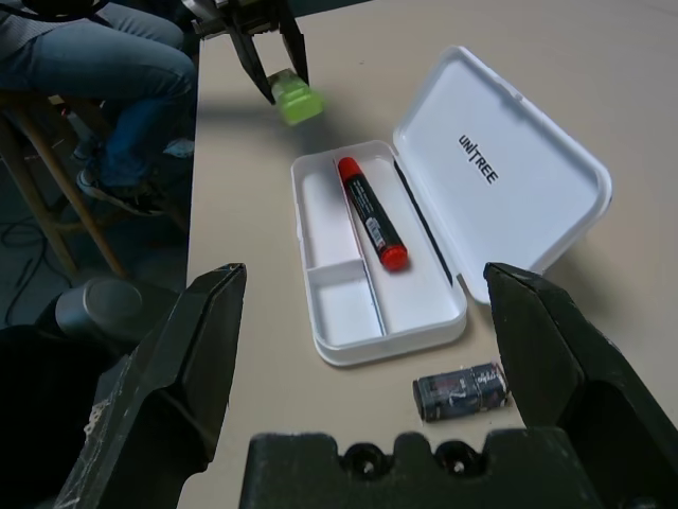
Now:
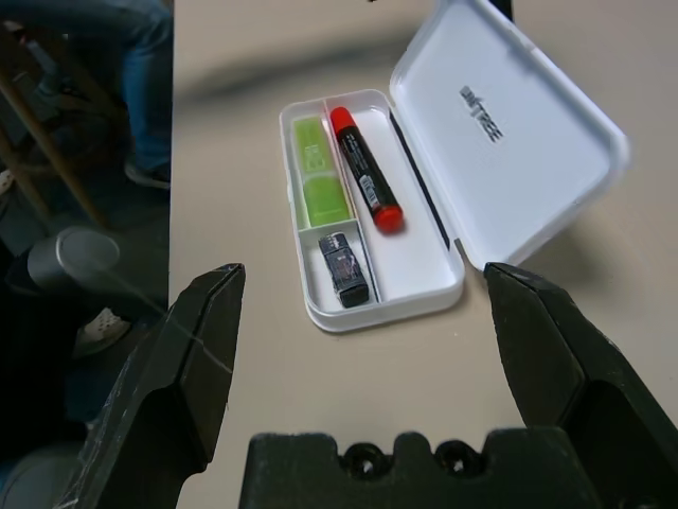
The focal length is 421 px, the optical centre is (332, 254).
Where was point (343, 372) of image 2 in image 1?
[350, 404]
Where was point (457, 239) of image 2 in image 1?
[459, 274]
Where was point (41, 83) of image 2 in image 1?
[77, 149]
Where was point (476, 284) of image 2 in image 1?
[479, 317]
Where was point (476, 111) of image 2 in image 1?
[473, 156]
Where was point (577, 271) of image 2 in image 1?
[580, 303]
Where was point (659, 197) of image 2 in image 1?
[658, 231]
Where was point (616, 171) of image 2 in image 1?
[602, 201]
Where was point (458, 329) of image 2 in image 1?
[463, 361]
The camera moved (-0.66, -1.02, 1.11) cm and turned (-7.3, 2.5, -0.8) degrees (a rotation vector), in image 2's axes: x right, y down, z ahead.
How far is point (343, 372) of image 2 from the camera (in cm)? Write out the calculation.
In image 1: (350, 404)
Lens distortion: small
Corrected for the turn = (350, 404) rotated by (7.3, -2.5, 0.8) degrees = (330, 346)
Disparity in y = 346 - 372 = -26 px
Pixels from centre = 346 - 254 = 92 px
Depth = (focal length × move down - pixels from centre × move ahead) / disparity = (421 × (-1.02) - 92 × 1.11) / (-26) = (-429.42 - 102.12) / (-26) = -531.54 / (-26) = 20.4 cm
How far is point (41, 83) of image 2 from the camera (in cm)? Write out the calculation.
In image 1: (77, 149)
Lens distortion: small
Corrected for the turn = (77, 149) rotated by (7.3, -2.5, 0.8) degrees = (41, 82)
Disparity in y = 82 - 83 = -1 px, too small to triangulate
Estimated depth ≈ 114.6 cm
